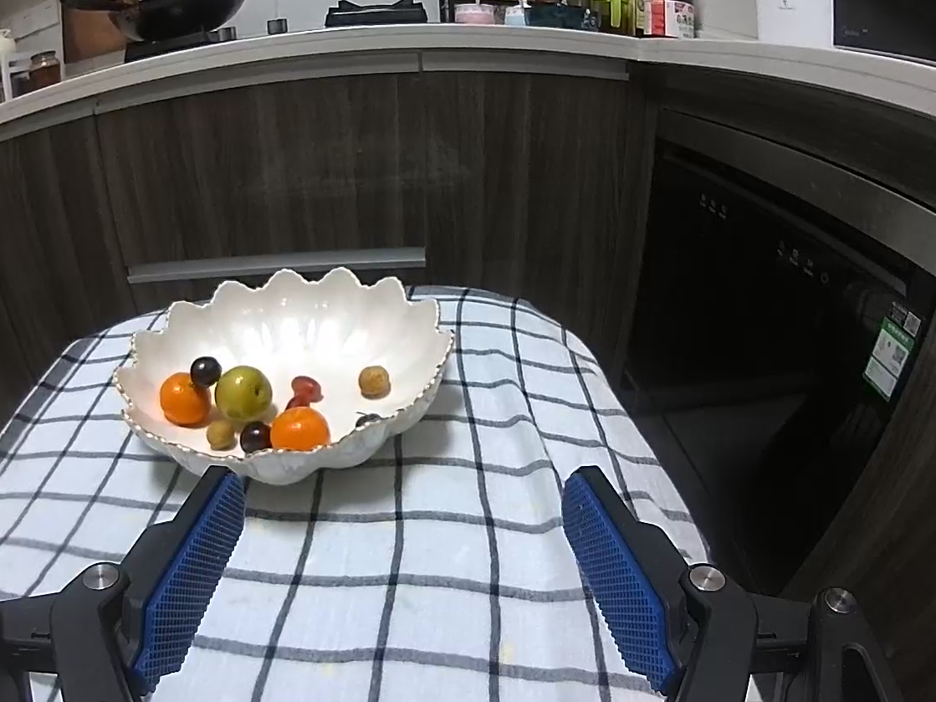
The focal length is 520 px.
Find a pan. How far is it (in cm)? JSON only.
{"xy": [175, 15], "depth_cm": 83.8}
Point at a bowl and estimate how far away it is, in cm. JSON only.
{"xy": [337, 325], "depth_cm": 52.3}
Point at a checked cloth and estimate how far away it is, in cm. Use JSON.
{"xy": [402, 661], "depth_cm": 23.6}
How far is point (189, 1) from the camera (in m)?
0.82
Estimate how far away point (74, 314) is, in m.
0.95
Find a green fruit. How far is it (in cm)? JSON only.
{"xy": [244, 389], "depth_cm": 39.8}
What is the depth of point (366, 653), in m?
0.24
